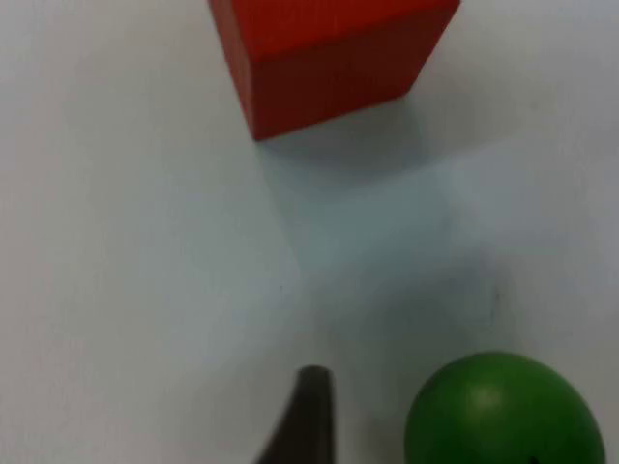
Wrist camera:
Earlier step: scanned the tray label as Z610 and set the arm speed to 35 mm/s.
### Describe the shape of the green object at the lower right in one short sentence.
It is round, like a ball.

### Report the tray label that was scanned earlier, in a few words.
Z610

### how far away is the green ball @ (503, 411) from the camera in this shot
Use cm. Format: JSON
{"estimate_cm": 11}

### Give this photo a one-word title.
Shapes

### Is it the red cube @ (324, 53) or pixel (47, 70) that's farther from the camera? Format: JSON
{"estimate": "pixel (47, 70)"}

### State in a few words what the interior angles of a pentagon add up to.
540 degrees

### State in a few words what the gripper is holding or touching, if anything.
Nothing that can be seen

### How much is the distance from the green ball @ (503, 411) to the red cube @ (324, 53) in cm? Format: JSON
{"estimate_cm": 8}

